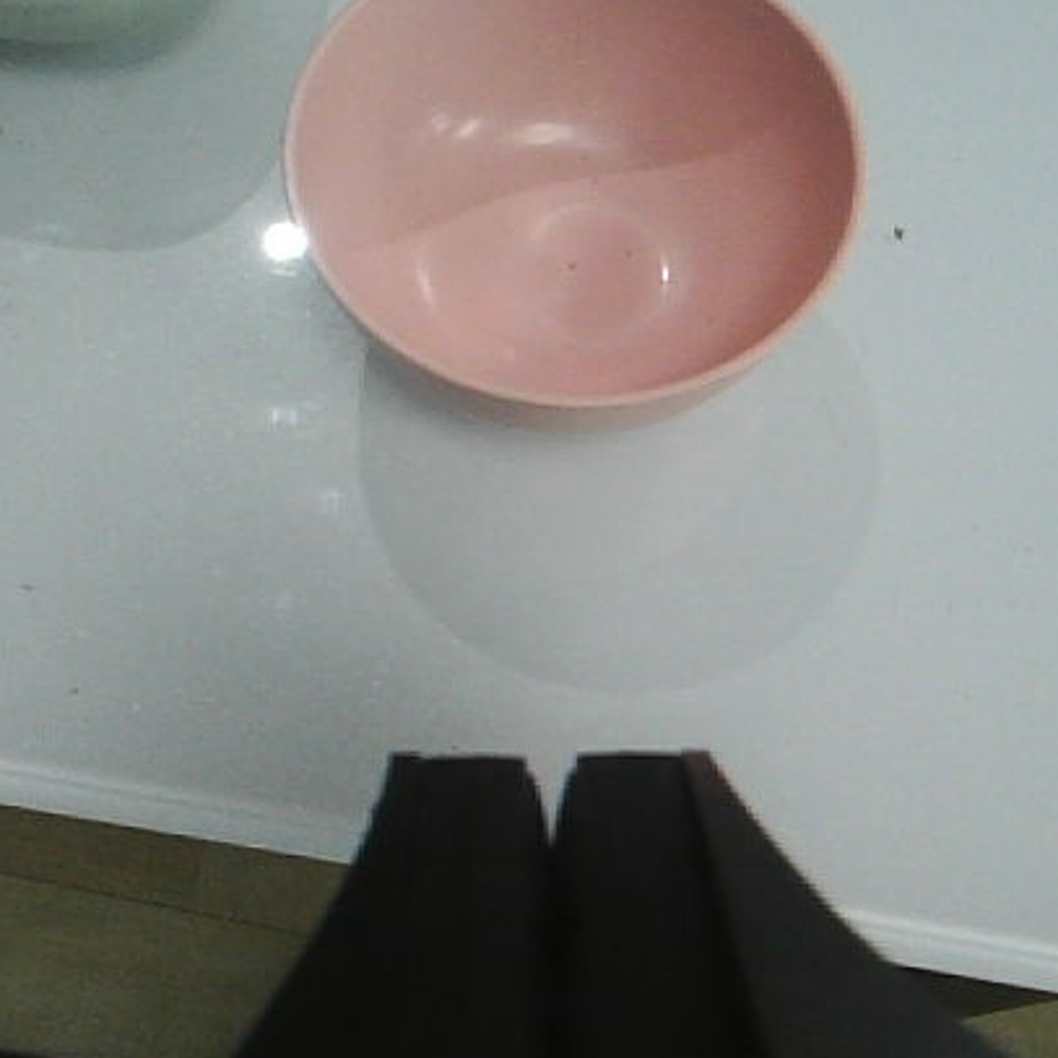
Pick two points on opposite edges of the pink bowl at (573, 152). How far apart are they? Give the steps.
Actual span ≈ 13.5 cm
Opposite edges: (287, 166), (859, 166)
Span in pixels = 859 - 287 = 572 px
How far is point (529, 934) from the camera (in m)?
0.09
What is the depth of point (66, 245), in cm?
35.2
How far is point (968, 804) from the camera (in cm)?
30.5
